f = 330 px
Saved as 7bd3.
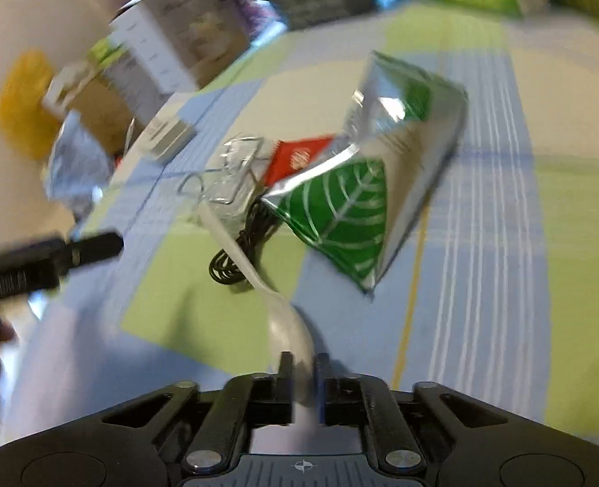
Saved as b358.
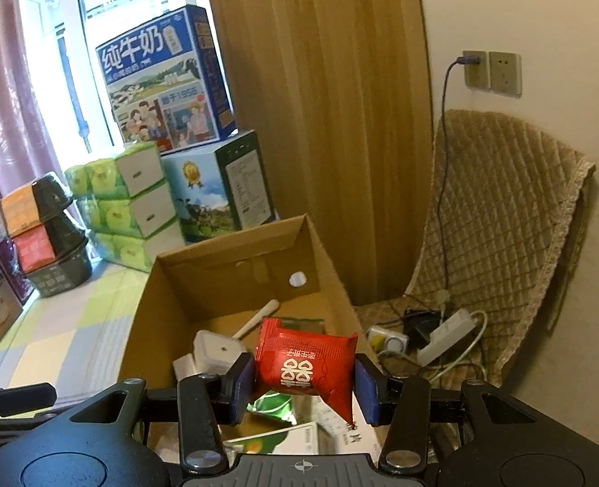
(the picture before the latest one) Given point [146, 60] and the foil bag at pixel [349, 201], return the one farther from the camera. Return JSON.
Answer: {"result": "point [146, 60]"}
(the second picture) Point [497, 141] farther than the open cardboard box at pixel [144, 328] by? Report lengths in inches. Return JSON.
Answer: {"result_in": 9.1}
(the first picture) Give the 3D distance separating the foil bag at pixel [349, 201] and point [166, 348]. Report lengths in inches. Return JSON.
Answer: {"result_in": 6.2}
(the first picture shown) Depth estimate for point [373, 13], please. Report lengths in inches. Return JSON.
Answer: {"result_in": 17.5}
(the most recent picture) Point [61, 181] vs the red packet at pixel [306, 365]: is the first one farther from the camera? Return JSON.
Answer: {"result": true}
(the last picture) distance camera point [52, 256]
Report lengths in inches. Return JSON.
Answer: {"result_in": 24.0}
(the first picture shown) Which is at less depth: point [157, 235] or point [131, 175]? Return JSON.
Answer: {"result": "point [157, 235]"}
